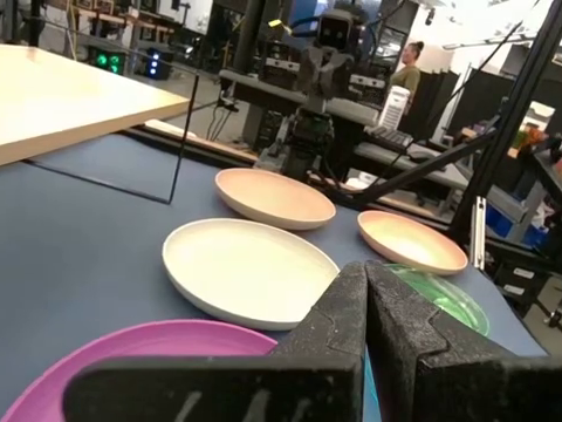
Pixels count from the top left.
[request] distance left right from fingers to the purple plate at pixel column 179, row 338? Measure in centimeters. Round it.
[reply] Left by 12 cm.
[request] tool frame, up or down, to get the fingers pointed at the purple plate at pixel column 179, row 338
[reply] Down.
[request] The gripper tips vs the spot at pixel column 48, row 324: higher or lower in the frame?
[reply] Higher.
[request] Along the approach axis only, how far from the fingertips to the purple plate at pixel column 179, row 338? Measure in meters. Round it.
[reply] 0.13 m.
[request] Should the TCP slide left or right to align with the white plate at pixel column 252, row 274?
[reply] Left.
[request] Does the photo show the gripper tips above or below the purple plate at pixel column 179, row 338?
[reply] Above.
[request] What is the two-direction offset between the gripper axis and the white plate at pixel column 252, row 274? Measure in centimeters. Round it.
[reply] Left by 9 cm, then down by 14 cm.
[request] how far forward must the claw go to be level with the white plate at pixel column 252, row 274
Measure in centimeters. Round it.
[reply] 26 cm.
